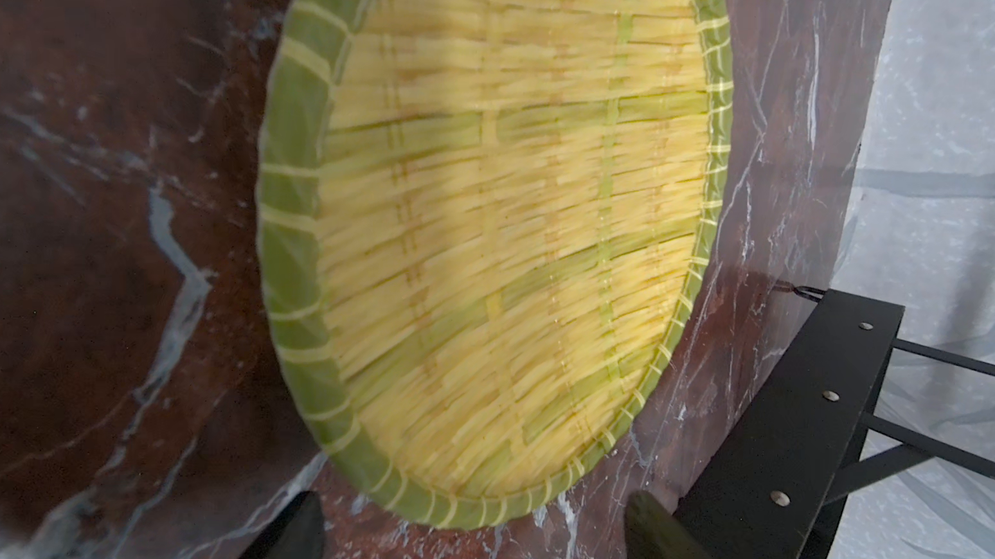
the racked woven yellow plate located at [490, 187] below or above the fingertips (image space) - above
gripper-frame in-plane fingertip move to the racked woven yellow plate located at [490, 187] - right by 0.2 inches / up by 2.1 inches
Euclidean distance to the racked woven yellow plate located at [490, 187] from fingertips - 2.9 inches
